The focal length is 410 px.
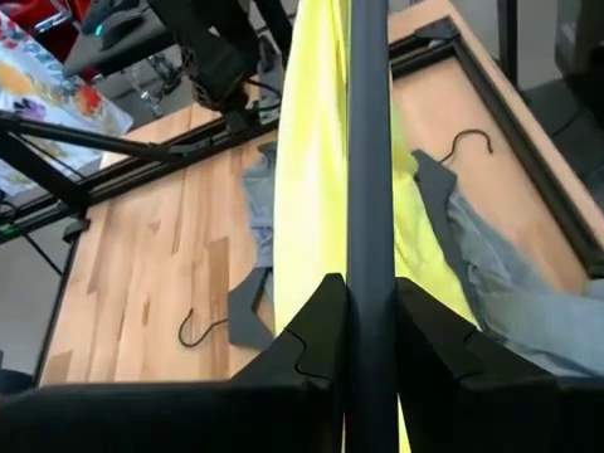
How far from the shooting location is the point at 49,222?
83.6 cm

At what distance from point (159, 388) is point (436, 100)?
623 millimetres

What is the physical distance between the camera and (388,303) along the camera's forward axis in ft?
0.30

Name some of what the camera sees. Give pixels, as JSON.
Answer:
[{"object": "hanger", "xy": [249, 310]}]

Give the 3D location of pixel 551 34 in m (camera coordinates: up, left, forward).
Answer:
(0.755, -0.983, 1.524)

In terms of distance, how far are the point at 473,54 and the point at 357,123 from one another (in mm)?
579

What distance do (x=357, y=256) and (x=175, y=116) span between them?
0.85 meters

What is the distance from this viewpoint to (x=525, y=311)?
355mm

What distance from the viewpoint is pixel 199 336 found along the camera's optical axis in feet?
1.76

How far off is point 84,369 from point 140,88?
2270 mm

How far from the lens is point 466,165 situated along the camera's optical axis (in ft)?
1.66

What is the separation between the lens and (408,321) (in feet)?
0.27

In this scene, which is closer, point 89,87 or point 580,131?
point 580,131

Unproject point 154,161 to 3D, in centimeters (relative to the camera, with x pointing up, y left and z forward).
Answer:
(11.5, 26.0, 74.0)

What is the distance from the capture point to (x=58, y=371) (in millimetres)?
607

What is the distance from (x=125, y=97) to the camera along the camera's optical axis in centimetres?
262.2

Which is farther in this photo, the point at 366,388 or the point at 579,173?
the point at 579,173

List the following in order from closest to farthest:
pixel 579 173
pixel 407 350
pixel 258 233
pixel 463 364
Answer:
1. pixel 463 364
2. pixel 407 350
3. pixel 258 233
4. pixel 579 173
